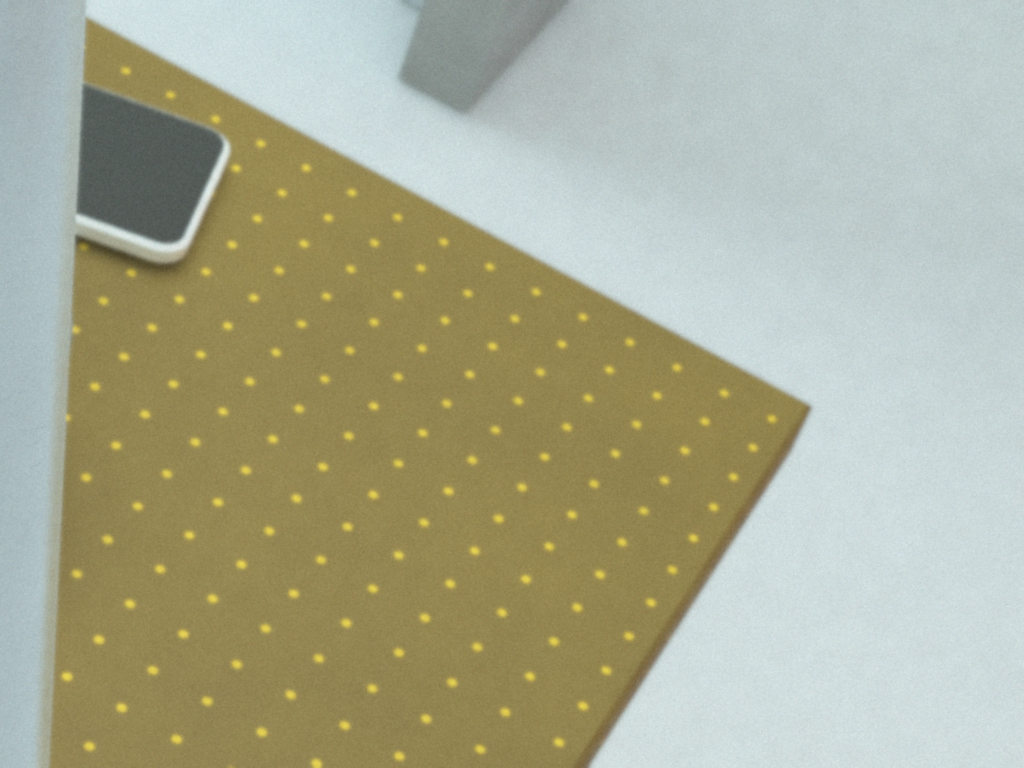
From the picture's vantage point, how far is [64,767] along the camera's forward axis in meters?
0.974

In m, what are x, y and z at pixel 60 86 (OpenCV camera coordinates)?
(-0.068, -0.045, 0.499)

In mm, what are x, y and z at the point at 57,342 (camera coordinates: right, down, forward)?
(-75, -7, 547)

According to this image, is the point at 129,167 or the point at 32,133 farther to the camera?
the point at 129,167

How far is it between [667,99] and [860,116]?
0.164 m

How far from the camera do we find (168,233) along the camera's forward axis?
1.146m

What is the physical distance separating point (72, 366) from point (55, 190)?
1.935ft

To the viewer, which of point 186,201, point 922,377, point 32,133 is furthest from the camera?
point 922,377

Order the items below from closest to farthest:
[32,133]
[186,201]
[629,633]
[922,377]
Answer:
[32,133] < [629,633] < [186,201] < [922,377]

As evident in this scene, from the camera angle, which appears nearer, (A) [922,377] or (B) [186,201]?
(B) [186,201]

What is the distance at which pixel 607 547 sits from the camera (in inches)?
43.73

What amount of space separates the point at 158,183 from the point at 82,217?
37 mm

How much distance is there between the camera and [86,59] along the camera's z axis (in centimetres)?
122.2

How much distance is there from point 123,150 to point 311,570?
0.636ft

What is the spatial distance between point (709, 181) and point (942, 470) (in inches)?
12.10

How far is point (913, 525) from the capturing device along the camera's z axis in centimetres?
223.2

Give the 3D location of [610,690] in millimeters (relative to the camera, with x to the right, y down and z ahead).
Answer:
(32, 98, 1062)

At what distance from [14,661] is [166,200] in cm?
57.4

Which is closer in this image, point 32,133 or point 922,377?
point 32,133

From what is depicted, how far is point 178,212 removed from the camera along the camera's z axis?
1155mm

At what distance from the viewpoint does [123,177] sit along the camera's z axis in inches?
45.69

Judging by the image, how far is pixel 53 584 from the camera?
0.601m

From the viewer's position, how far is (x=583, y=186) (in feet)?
7.877
